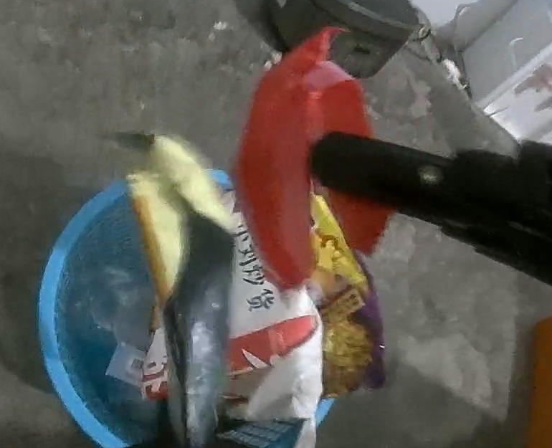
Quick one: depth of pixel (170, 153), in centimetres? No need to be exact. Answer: 13 cm
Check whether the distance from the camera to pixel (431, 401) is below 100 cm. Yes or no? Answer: yes
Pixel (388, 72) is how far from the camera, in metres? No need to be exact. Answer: 0.98 m
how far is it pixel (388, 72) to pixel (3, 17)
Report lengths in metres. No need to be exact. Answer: 0.80 m
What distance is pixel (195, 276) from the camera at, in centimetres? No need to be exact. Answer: 11 cm
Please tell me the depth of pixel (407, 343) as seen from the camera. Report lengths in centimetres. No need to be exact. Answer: 69 cm
